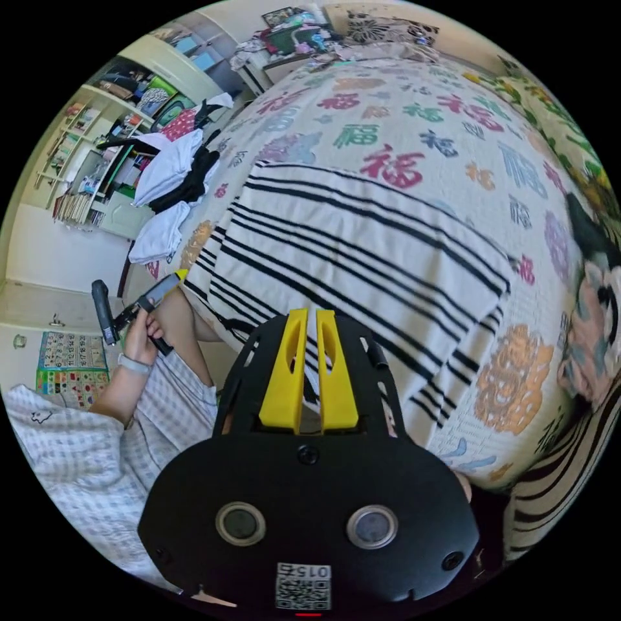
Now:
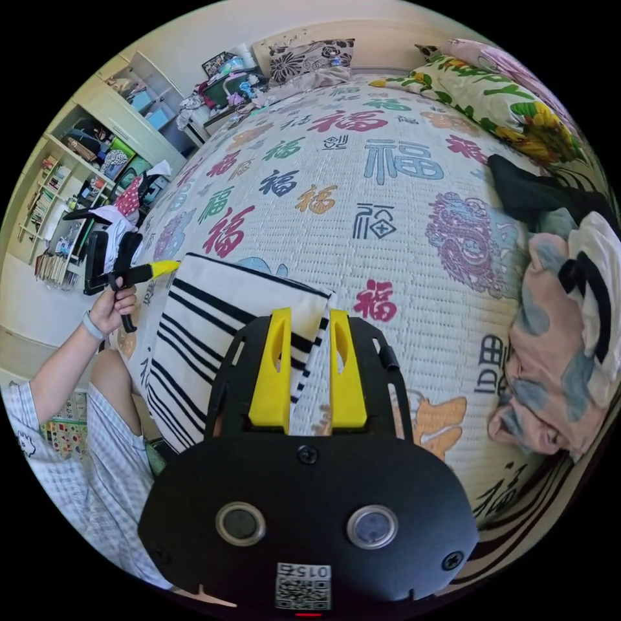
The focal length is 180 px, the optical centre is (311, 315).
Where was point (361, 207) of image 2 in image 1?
[511, 198]
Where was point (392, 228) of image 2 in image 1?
[529, 223]
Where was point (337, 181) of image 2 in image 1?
[490, 168]
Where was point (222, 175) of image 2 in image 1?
[345, 111]
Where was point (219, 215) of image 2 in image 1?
[372, 147]
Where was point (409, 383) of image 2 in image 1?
[537, 327]
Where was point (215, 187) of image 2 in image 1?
[342, 120]
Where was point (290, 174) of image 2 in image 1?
[448, 141]
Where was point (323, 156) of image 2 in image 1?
[469, 138]
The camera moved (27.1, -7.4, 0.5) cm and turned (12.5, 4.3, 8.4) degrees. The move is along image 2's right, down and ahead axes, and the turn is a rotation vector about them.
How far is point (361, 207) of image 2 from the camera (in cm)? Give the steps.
In image 1: (511, 198)
Lens distortion: too large to triangulate
Depth ≈ 24.2 cm
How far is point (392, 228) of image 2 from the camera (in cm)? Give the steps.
In image 1: (529, 223)
Lens distortion: too large to triangulate
Depth ≈ 22.1 cm
